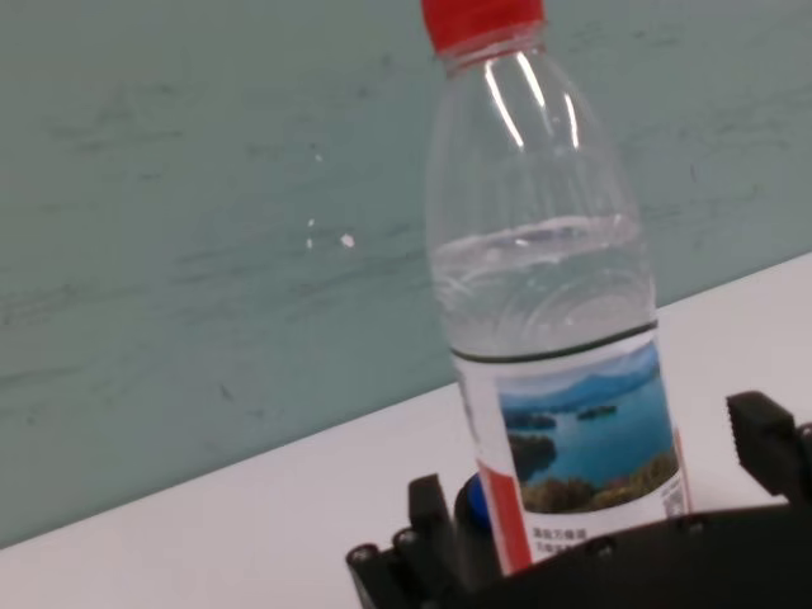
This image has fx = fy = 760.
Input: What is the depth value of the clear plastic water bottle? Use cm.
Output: 19.7 centimeters.
